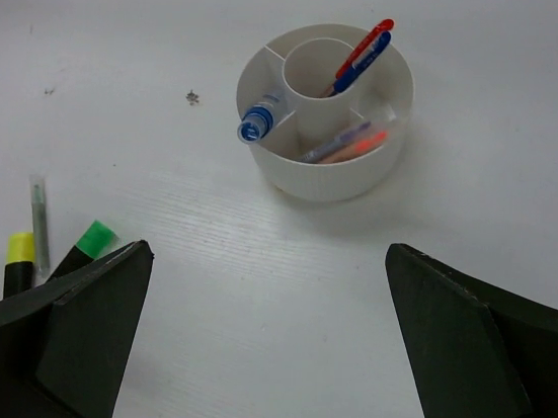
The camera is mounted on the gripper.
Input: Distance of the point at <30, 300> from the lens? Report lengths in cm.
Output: 9 cm
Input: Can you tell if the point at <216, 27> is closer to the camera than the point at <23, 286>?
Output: no
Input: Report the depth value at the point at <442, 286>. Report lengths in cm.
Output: 10 cm
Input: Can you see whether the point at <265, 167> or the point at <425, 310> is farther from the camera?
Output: the point at <265, 167>
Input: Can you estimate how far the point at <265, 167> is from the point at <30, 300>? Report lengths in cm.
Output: 27 cm
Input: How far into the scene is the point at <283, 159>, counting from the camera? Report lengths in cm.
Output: 31 cm
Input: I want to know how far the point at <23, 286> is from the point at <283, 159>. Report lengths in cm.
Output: 29 cm
